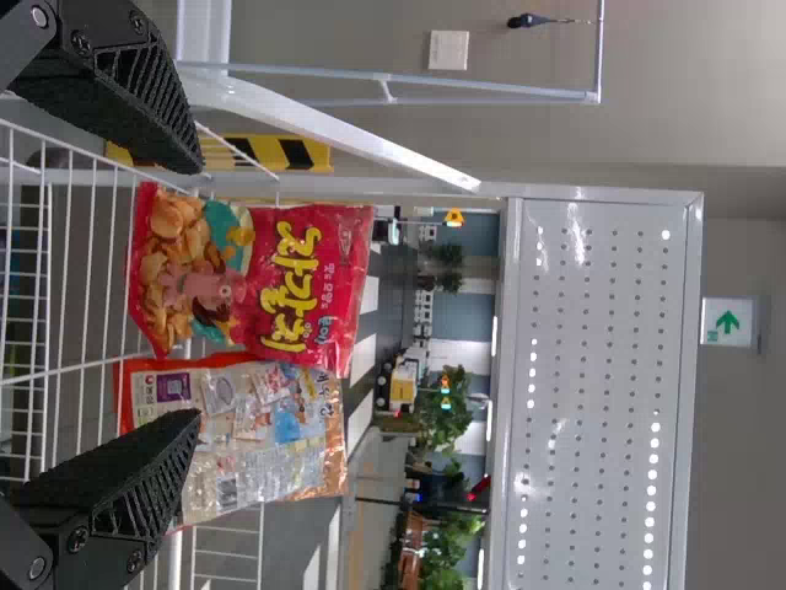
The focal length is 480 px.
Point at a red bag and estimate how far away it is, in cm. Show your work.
Position in the image: (265, 279)
Endpoints: (132, 267), (362, 292)
Span in pixels = sqrt((362 - 132)**2 + (292 - 267)**2) = 231 px
Real span ~ 21.3 cm
Depth = focal length * real span / span in pixels = 480 * 21.3 / 231 = 44.3 cm
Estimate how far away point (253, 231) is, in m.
0.44
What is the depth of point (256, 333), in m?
0.45
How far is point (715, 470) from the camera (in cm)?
221.1
